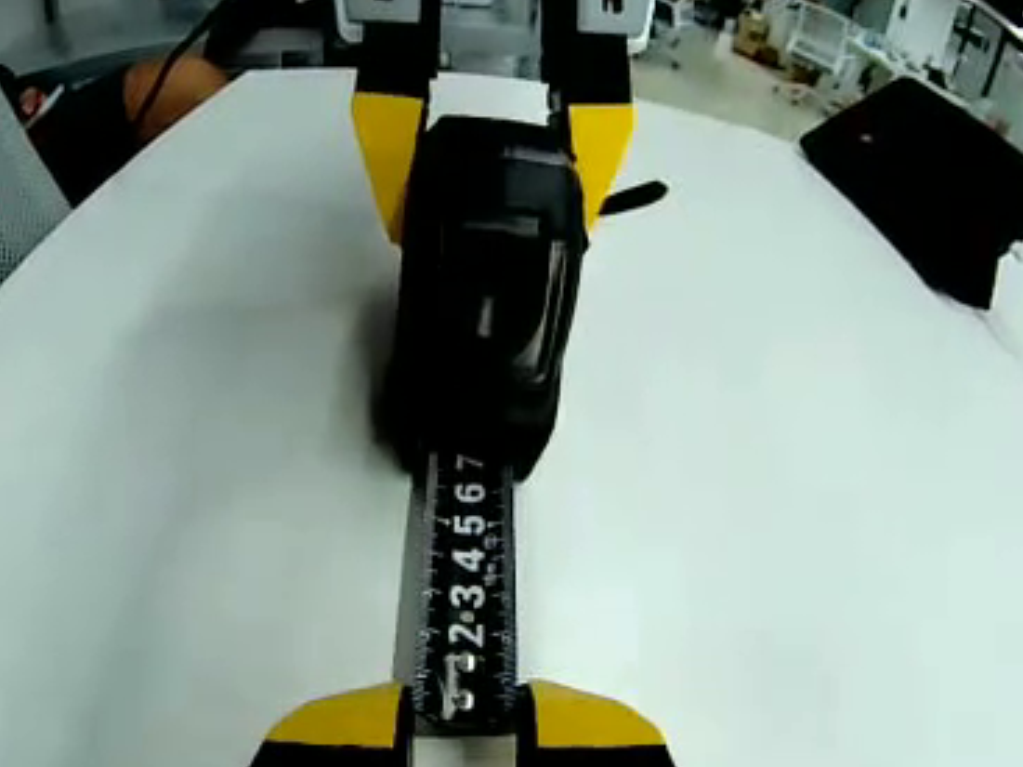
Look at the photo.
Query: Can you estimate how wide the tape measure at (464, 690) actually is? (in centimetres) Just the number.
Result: 2.2
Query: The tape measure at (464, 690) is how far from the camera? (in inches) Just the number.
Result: 4.6
